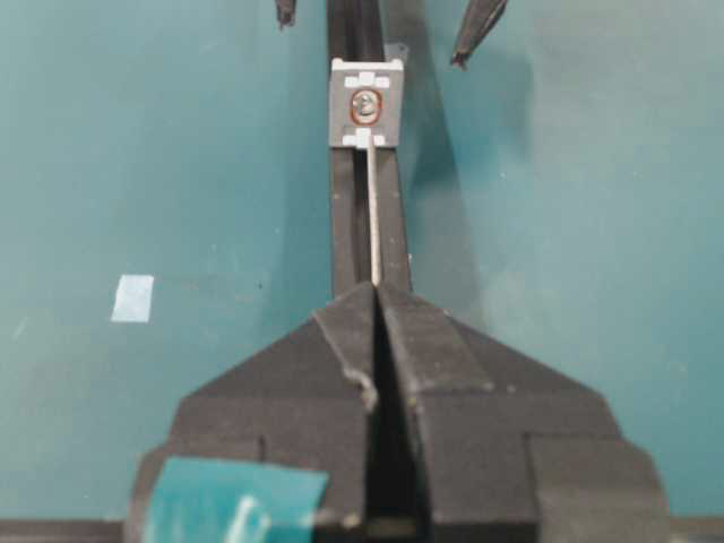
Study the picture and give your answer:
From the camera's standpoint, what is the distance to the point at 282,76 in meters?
0.294

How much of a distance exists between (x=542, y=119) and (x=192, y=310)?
6.11 inches

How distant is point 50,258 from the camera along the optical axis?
0.757ft

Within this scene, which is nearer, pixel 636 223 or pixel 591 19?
pixel 636 223

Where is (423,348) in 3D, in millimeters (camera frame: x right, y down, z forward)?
(9, 9, 102)

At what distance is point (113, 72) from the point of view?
291 millimetres

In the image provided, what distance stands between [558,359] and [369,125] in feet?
0.287

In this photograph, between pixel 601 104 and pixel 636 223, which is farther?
pixel 601 104

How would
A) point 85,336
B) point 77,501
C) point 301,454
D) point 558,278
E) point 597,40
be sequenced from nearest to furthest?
point 301,454, point 77,501, point 85,336, point 558,278, point 597,40

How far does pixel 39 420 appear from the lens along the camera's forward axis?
0.644 feet

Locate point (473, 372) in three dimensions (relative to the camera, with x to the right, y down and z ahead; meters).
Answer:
(0.014, 0.011, 0.092)

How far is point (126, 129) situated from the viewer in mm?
270

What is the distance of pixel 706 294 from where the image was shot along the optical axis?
0.766ft

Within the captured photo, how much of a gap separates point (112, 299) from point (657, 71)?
0.238 meters

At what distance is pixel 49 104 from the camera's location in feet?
0.908

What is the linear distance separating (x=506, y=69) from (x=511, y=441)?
25.4 cm

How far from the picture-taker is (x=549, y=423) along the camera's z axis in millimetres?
80
